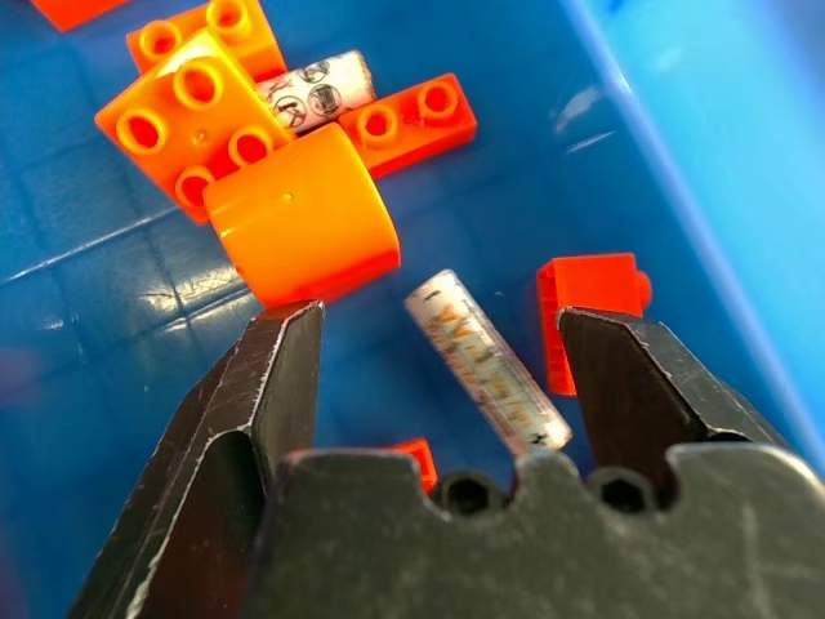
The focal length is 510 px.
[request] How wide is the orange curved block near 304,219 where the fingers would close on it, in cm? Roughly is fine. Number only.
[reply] 3
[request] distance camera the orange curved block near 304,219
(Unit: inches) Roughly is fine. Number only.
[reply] 4
